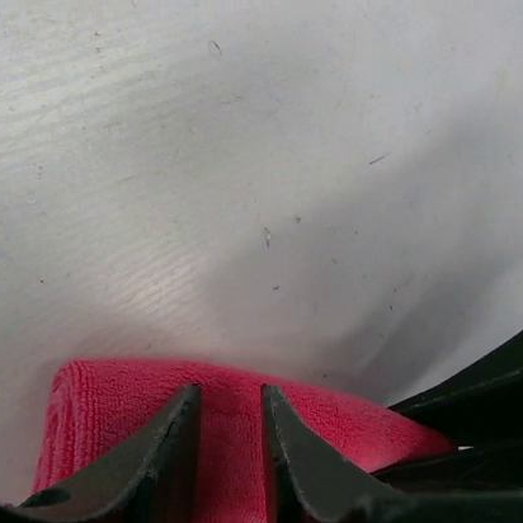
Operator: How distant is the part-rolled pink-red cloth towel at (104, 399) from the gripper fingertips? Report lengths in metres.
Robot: 0.037 m.
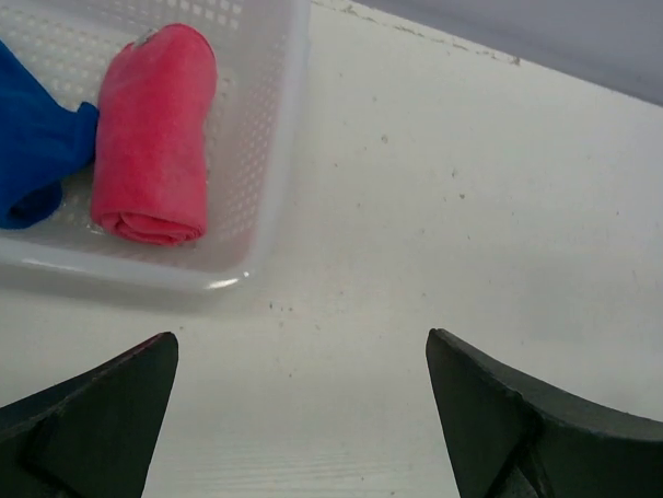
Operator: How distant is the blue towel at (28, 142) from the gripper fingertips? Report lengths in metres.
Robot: 0.245 m.
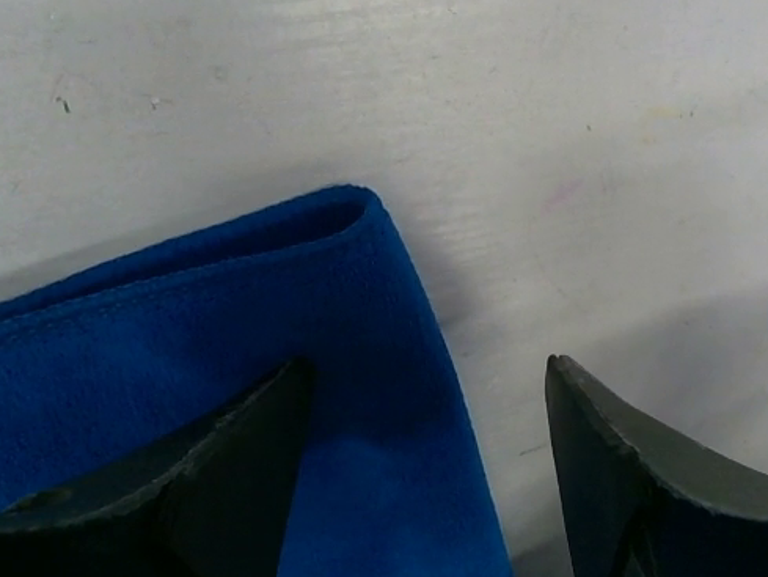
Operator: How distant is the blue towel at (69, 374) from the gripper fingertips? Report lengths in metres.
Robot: 0.078 m.
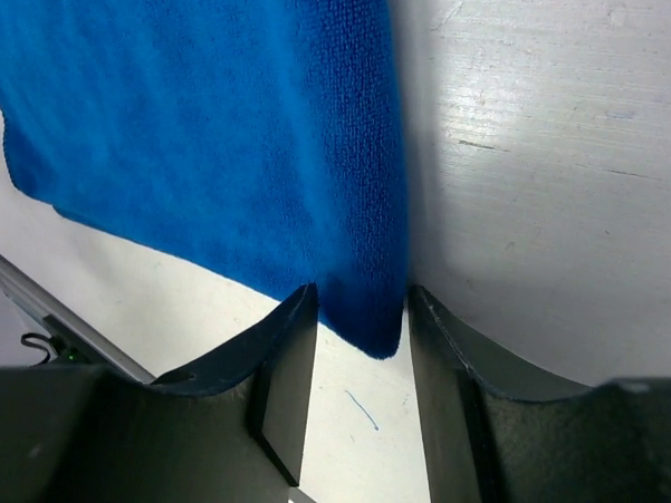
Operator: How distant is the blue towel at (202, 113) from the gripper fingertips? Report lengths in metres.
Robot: 0.091 m.
